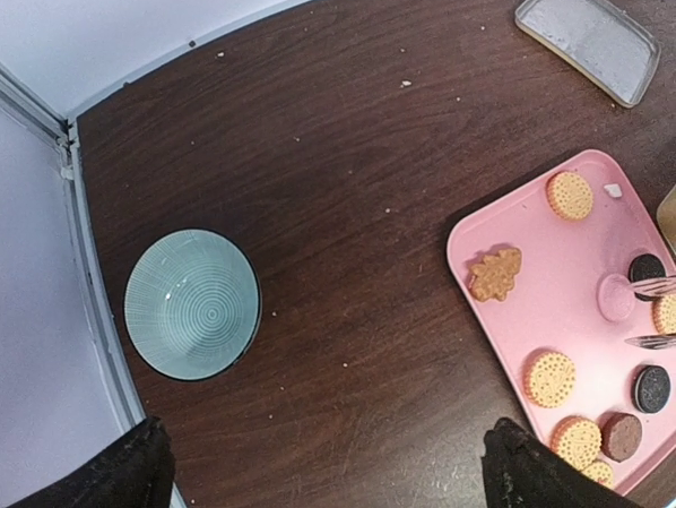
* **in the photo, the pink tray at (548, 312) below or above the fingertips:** above
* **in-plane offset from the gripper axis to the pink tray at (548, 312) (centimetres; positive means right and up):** [18.9, -8.1]
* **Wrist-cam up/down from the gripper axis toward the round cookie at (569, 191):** up
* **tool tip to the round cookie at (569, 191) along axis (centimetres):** 23.4
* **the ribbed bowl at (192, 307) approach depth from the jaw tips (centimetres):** 18.6
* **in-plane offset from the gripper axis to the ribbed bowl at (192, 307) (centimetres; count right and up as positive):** [-11.1, -7.9]
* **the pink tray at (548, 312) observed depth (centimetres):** 28.5
